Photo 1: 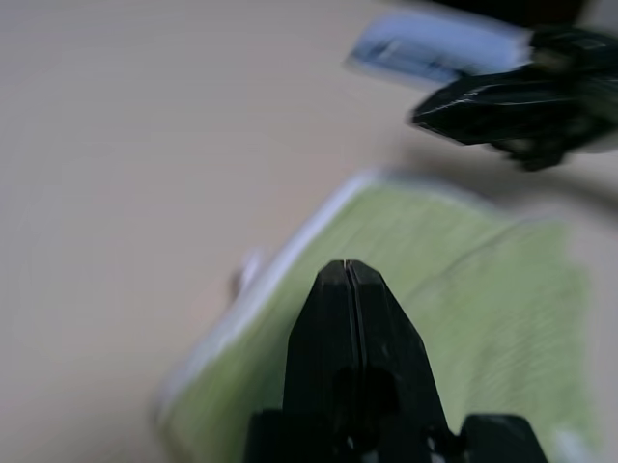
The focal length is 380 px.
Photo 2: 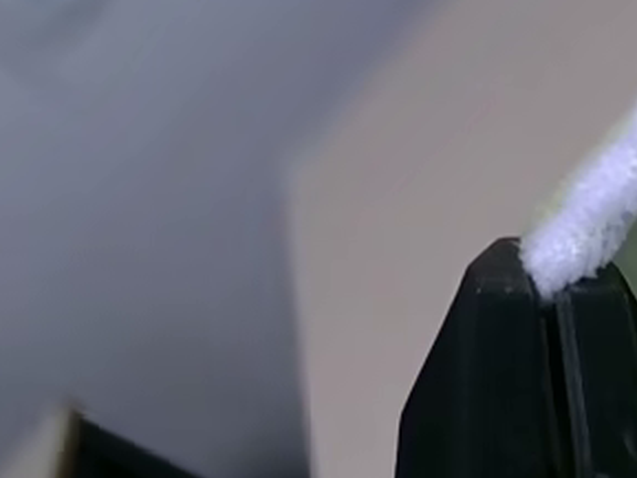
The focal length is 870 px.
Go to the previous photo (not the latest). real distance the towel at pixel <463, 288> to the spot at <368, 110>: 21.9 centimeters
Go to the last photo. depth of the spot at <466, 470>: 7.4 centimeters
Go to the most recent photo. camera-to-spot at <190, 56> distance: 131.8 centimeters
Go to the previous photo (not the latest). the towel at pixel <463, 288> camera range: 21.3 centimeters
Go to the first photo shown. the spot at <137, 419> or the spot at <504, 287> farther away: the spot at <504, 287>
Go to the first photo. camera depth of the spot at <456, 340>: 19.1 centimeters
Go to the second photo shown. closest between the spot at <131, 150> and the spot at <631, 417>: the spot at <631, 417>
